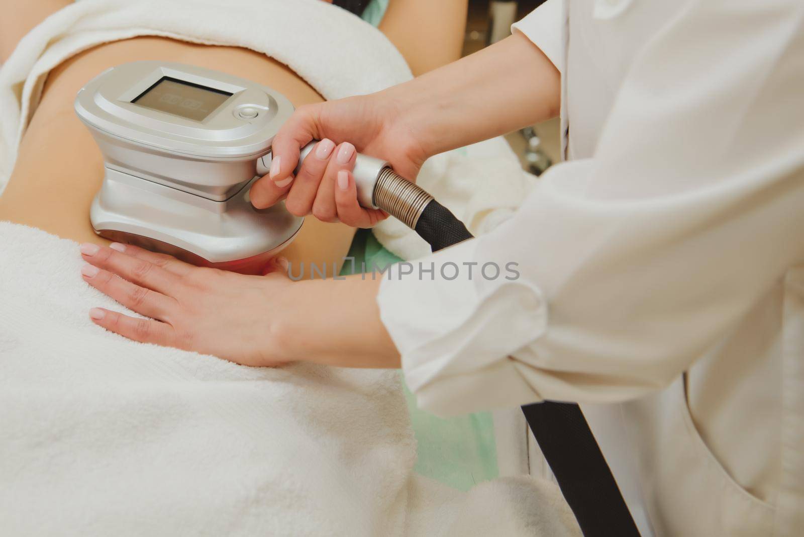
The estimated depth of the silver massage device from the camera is 0.743m.
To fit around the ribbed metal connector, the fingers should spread 0.035m.
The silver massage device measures 0.165m across.
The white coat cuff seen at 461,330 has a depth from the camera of 0.589m.
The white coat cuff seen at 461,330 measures 0.114m across.
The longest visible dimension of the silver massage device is 0.314m.
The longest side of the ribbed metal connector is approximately 0.050m.
